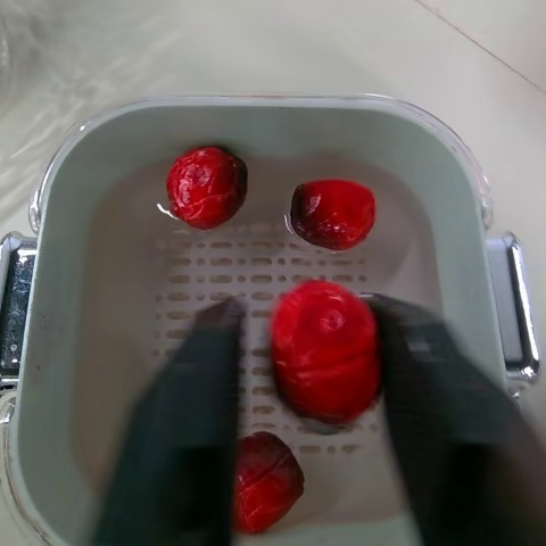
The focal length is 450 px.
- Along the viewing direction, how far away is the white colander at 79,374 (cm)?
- Roughly 14.9 cm.
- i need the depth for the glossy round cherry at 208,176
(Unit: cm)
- I'd estimate 14.7 cm.
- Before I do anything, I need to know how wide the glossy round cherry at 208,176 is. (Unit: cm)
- I'd put it at 2.7 cm.
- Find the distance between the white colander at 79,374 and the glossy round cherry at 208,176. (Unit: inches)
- roughly 3.1 in
